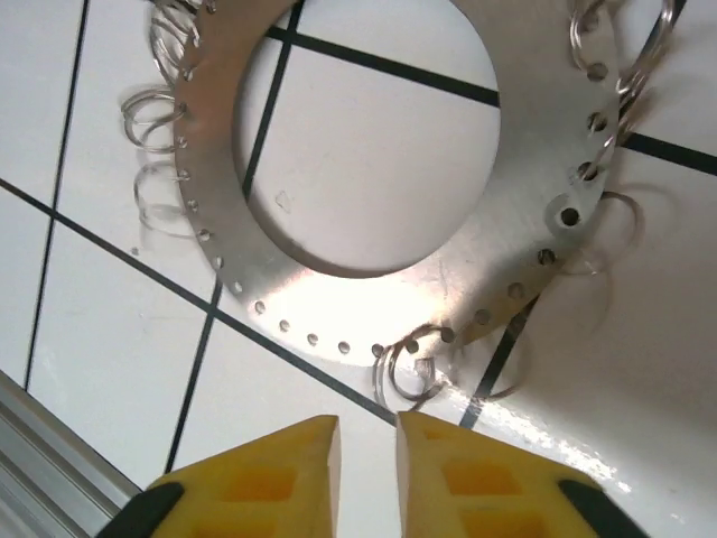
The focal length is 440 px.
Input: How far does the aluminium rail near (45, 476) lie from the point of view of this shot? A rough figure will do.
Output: 9 in
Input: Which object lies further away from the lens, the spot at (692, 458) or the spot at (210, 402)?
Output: the spot at (210, 402)
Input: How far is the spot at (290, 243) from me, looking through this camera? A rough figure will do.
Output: 6 in
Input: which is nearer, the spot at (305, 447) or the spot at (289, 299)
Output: the spot at (305, 447)
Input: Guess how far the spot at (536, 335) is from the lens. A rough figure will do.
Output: 5 in
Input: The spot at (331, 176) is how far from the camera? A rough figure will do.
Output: 6 in
